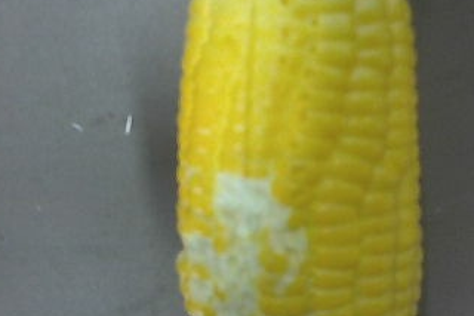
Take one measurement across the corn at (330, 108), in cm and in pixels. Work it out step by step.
Physical span ≈ 4.2 cm
Opposite edges: (179, 108), (415, 108)
Apparent span = 415 - 179 = 236 px
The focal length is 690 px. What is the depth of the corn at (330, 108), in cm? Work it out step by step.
Distance from the camera = focal length * physical span / apparent span = 690 * 4.2 / 236 = 12.3 cm
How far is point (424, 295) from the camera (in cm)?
19.1
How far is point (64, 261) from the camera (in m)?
0.188
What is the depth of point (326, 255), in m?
0.118
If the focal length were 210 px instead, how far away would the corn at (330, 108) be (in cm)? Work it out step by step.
Distance from the camera = focal length * physical span / apparent span = 210 * 4.2 / 236 = 3.7 cm
